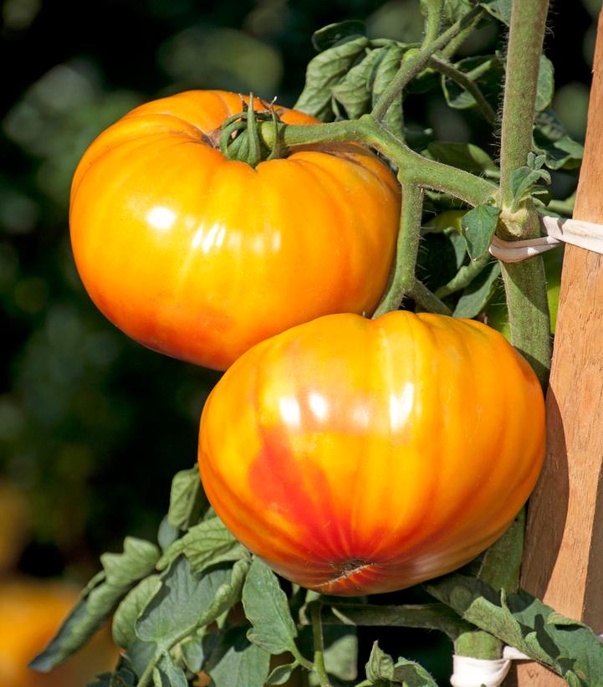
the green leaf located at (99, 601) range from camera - 526 millimetres
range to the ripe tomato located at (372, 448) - 410 millimetres
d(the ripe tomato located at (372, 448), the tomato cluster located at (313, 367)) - 28 millimetres
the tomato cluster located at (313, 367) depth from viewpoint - 416 millimetres
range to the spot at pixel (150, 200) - 443 millimetres
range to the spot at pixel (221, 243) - 436 millimetres
